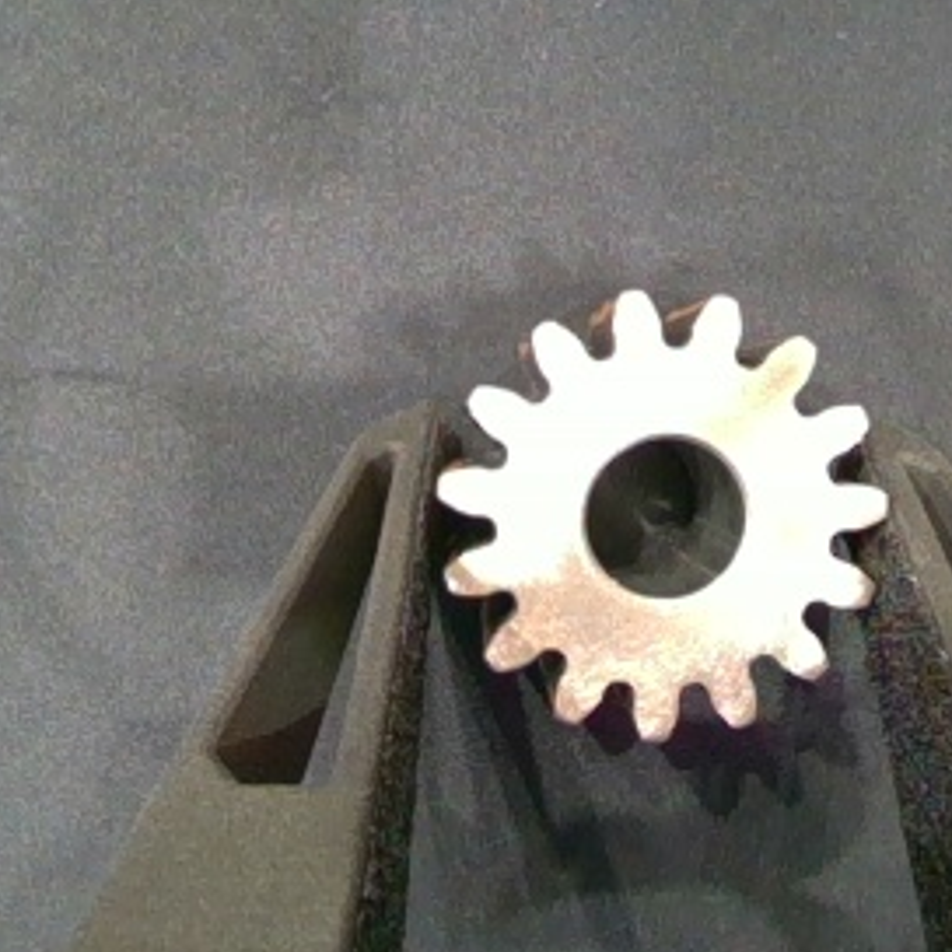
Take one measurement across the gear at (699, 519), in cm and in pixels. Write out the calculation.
True size ≈ 3.9 cm
Edge pixels: (437, 500), (846, 531)
Size in pixels = √((846 − 437)² + (531 − 500)²) = 410 px
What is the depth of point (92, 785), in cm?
12.6
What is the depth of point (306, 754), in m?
0.089
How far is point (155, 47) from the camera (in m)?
0.121
